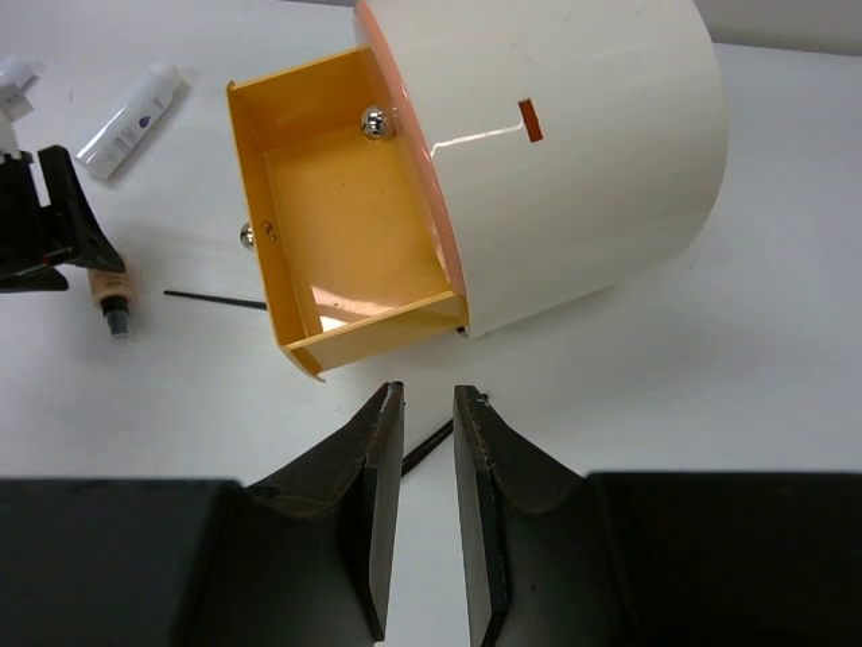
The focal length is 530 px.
After a horizontal flip of this photo, the big cream cylinder near (563, 121) would be on which side of the gripper: right or left?
Left
If I exchange the positions of the big cream cylinder near (563, 121) and the shiny knob near (375, 121), which way does the shiny knob near (375, 121) travel in this photo, right or left?
Right
